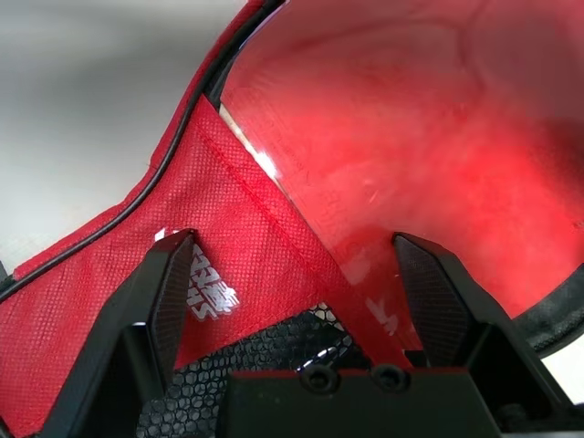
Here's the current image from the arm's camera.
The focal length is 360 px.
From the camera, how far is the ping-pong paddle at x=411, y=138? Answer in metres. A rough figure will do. From where the picture was taken, the ping-pong paddle at x=411, y=138 is about 0.13 metres away.
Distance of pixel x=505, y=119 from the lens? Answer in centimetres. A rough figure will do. The camera sees pixel x=505, y=119 at a depth of 13 centimetres.
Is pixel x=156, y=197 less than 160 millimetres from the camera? yes
